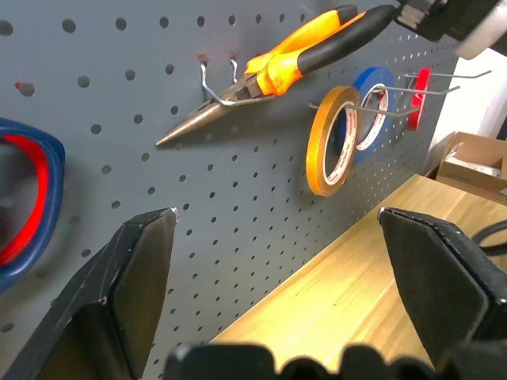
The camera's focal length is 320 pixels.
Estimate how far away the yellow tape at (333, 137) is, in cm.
28.5
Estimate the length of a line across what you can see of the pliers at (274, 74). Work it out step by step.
Physical span: about 2.7 cm
Opposite edges: (263, 54), (285, 92)
Span in the image = sqrt((285 - 263)^2 + (92 - 54)^2) = 44 px
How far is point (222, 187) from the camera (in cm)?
25.0
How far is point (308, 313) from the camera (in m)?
0.358
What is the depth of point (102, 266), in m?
0.068
